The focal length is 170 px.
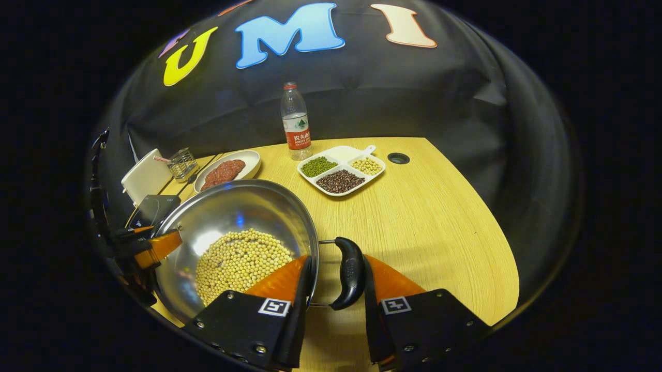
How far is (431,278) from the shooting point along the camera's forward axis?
150mm

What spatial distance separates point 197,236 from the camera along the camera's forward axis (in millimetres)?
200

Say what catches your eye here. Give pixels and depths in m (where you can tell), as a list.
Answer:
- pot (238, 212): 0.234 m
- cooktop (149, 209)

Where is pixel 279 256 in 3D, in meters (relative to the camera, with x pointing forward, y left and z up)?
(0.194, 0.069, -0.099)

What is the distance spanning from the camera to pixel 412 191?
0.279m

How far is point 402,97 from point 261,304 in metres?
0.554

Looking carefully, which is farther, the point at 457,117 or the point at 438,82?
the point at 457,117

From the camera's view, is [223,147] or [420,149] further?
[223,147]

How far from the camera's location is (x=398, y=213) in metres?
0.246

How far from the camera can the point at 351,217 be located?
25.2 cm

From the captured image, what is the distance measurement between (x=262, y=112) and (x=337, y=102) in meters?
0.245

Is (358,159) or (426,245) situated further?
(358,159)

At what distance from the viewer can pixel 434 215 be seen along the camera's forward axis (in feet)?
0.749

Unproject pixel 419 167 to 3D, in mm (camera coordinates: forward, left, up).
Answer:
(337, -200, 59)

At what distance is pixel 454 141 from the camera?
430 mm

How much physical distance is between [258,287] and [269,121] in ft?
1.752

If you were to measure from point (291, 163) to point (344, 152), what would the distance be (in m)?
0.138

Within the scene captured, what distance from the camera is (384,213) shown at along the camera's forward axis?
0.249 m
